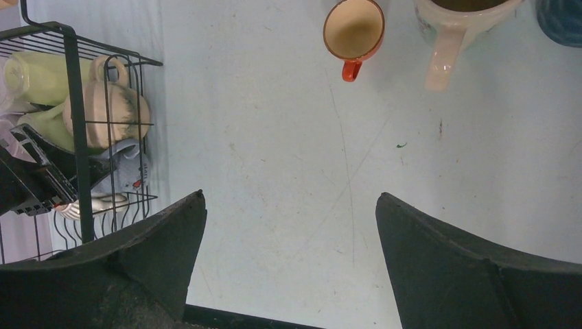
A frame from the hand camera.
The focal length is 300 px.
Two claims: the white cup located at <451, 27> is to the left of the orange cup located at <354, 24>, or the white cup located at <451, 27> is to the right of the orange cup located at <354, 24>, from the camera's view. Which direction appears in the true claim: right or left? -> Right
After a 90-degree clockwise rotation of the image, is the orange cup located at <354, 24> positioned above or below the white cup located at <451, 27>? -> Above
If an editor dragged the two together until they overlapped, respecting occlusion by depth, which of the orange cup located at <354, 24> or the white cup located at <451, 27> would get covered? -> The orange cup
